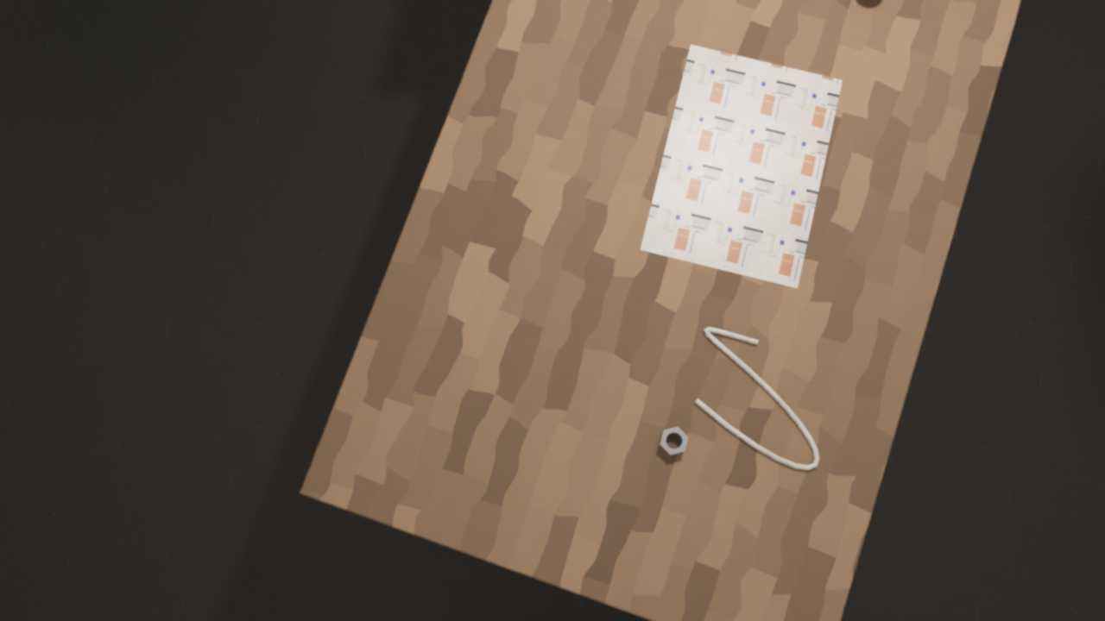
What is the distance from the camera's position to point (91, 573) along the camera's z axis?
202.0 centimetres

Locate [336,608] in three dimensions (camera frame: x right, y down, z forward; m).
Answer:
(-0.387, 0.534, 2.008)

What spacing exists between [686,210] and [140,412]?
1159 mm

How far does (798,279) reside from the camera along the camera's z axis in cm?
146.1

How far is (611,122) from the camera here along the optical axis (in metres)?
1.504

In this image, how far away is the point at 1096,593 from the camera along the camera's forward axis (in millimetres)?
2012

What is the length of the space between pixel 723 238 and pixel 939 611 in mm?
952

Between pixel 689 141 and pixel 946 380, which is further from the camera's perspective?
pixel 946 380

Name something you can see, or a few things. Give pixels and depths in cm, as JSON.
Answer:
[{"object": "nut", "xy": [664, 441], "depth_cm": 140.3}]

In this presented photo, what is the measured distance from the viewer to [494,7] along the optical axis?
153.7 cm

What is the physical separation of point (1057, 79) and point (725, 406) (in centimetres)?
123.6

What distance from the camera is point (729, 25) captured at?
153.1 cm

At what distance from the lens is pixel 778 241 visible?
1471 millimetres

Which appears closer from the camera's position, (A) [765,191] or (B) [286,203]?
(A) [765,191]

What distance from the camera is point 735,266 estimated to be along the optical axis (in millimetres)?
1465

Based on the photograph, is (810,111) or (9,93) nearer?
(810,111)

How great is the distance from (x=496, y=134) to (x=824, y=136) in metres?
0.439

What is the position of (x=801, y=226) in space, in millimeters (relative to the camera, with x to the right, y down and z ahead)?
(328, -111, 1475)
